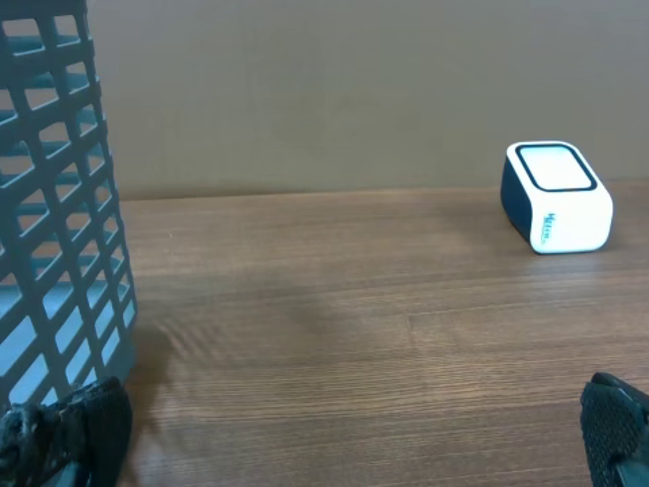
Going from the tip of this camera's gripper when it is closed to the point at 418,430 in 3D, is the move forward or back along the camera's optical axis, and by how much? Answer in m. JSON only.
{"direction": "forward", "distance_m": 0.186}

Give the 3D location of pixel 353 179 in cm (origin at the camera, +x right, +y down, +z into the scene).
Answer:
(4.3, -9.1, 62.8)

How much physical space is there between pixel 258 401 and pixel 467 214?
360 mm

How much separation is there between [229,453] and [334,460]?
0.217 feet

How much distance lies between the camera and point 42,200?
22.3 centimetres

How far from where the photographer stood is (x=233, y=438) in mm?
287

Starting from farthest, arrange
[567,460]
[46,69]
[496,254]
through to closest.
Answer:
[496,254] → [567,460] → [46,69]

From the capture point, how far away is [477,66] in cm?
54.9

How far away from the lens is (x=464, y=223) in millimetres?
526

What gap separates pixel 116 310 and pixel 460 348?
25.4 centimetres

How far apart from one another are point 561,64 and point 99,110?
0.54m

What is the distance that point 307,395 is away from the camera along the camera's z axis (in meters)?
0.31

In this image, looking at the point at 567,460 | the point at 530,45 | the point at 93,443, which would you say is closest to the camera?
the point at 93,443

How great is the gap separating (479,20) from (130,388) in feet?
1.76

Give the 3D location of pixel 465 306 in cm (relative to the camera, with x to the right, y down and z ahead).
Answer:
(12.8, 5.7, 38.8)

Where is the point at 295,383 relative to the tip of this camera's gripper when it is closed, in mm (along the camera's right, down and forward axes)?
(-27, 69, 230)

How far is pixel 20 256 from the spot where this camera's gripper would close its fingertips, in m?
0.18

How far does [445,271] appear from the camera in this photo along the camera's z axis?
1.445 ft

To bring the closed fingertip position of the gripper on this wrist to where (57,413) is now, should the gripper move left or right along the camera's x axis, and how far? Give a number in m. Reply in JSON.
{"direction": "left", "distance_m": 0.053}

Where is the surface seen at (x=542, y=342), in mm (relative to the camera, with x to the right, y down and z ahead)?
(178, 81, 342)

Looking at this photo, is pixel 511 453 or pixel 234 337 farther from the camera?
pixel 234 337

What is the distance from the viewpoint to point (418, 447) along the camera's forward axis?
0.888 feet

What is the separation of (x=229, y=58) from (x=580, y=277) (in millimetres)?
473

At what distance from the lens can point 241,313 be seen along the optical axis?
401 millimetres

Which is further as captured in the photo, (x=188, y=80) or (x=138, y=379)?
(x=188, y=80)

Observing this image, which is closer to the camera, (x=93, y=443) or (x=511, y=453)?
(x=93, y=443)

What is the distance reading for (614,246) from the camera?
46.0 centimetres
